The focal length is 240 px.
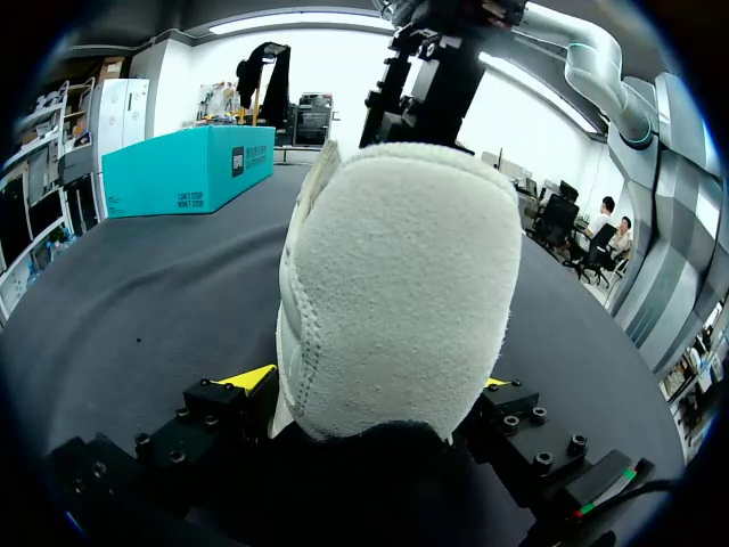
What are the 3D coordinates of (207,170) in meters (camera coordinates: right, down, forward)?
(-0.227, -0.160, 0.273)

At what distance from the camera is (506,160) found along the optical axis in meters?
2.71

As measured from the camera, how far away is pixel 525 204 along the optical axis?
2.74m

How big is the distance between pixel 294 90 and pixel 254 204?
287.3 centimetres

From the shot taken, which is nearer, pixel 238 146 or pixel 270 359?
pixel 270 359

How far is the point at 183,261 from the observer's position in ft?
0.65

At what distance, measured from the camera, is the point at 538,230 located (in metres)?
2.63

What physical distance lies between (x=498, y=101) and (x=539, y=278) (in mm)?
3559

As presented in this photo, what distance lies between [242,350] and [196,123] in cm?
366.0

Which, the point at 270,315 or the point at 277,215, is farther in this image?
the point at 277,215

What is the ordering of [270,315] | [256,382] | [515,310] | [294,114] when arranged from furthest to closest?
[294,114] > [515,310] > [270,315] > [256,382]

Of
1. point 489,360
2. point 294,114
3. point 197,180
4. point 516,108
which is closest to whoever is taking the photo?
point 489,360

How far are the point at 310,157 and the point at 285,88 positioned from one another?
1.11m

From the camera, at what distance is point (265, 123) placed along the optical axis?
181.5 centimetres

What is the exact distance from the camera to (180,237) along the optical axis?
23.9 cm

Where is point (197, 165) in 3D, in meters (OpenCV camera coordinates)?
(-0.243, -0.168, 0.265)

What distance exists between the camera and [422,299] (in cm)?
4.8

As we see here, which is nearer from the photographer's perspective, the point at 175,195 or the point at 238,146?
the point at 175,195

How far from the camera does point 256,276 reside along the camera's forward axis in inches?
7.80

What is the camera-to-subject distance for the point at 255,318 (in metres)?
0.16

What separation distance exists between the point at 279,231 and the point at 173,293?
151 mm

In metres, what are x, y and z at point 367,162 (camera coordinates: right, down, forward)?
(0.001, -0.024, 0.046)

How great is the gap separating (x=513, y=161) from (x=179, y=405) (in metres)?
3.97
